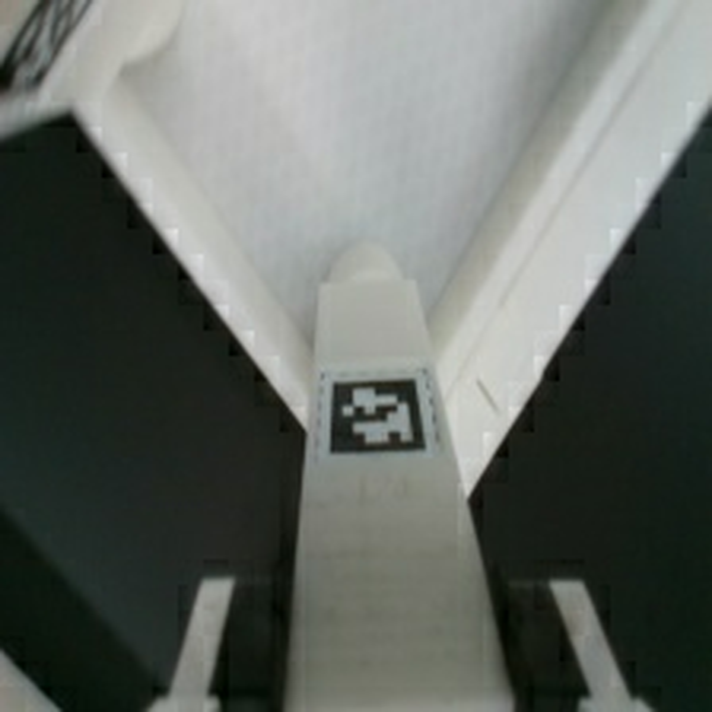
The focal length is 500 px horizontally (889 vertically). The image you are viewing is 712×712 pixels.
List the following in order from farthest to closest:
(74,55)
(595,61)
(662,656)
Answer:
(662,656) > (595,61) > (74,55)

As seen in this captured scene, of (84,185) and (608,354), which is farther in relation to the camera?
(608,354)

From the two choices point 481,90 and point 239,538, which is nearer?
point 481,90

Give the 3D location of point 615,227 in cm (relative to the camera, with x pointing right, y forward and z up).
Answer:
(8.2, 16.3, 2.2)

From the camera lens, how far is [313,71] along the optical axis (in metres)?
0.172

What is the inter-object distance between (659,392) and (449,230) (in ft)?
0.323

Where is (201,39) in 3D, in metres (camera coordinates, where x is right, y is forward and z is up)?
(-0.053, 0.168, 0.058)

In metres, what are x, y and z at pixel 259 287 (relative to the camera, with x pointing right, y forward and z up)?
(-0.037, 0.183, 0.013)

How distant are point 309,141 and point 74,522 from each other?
0.131m

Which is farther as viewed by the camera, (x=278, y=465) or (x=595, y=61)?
(x=278, y=465)

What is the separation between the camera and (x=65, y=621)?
8.46 inches

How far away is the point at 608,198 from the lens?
0.528 feet

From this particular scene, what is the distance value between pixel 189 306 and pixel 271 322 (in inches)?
1.46

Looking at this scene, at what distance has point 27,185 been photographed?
7.03 inches

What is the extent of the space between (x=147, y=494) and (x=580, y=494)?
7.09 inches

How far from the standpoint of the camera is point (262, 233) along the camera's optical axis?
0.182m

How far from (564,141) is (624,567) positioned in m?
0.124

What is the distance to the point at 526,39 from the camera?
17.3 cm

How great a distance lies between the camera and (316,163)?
0.178 metres

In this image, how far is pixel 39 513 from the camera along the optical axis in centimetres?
20.4

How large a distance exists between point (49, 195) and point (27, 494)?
0.072 m

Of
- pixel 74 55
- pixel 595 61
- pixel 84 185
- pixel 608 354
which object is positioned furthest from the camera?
pixel 608 354

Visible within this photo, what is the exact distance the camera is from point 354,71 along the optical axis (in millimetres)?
172
